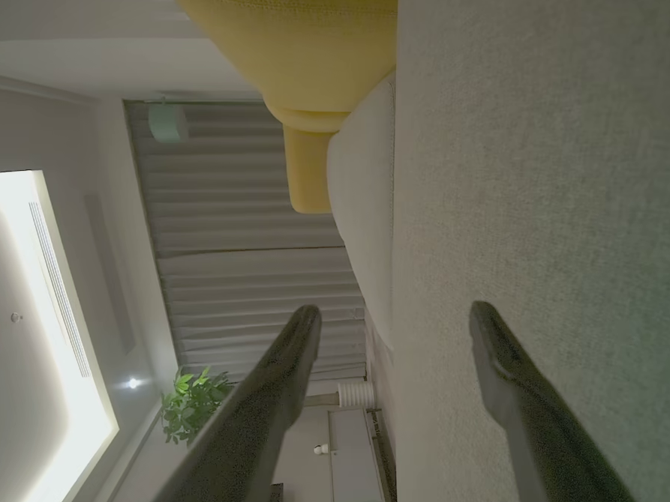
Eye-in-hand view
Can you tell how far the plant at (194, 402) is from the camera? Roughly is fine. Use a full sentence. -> In camera coordinates, the plant at (194, 402) has a depth of 335 cm.
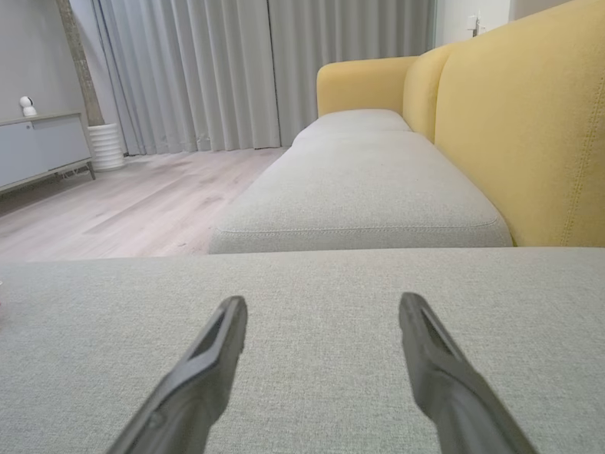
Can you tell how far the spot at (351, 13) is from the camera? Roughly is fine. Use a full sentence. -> In camera coordinates, the spot at (351, 13) has a depth of 347 cm.
